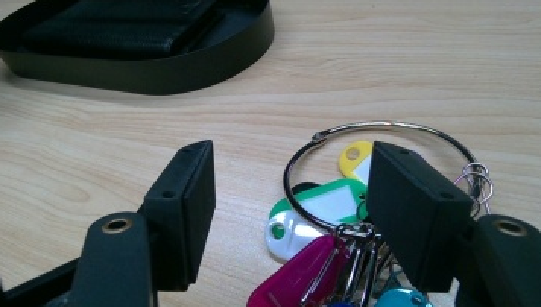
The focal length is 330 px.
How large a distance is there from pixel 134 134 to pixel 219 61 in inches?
3.09

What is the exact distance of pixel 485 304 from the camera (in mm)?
63

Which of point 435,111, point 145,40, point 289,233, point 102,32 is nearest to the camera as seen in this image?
point 289,233

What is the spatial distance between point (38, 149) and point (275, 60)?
183 millimetres

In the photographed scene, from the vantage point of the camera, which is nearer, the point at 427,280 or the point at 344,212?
the point at 427,280

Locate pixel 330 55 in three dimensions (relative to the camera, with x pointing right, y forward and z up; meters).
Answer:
(0.046, 0.252, 0.075)

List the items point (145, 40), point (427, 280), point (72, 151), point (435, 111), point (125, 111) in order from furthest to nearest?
point (145, 40) → point (125, 111) → point (72, 151) → point (435, 111) → point (427, 280)

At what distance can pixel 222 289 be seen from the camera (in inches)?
5.50

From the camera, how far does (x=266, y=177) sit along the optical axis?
0.586 feet

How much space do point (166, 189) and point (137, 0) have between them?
332 millimetres

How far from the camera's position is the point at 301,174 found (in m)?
0.18

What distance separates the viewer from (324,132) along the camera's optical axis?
0.614ft

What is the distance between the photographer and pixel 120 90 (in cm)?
26.1

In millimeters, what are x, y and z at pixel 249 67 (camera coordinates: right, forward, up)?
(-16, 258, 67)

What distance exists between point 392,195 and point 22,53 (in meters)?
0.33

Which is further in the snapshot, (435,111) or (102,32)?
(102,32)

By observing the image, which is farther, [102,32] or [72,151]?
[102,32]

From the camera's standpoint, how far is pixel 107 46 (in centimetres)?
28.3

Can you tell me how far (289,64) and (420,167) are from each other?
183mm

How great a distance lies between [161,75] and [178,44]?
46 millimetres

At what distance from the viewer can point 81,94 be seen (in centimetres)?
26.8

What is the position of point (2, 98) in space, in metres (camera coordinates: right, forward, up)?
(-0.237, 0.285, 0.049)

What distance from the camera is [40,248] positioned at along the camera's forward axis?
6.62 inches
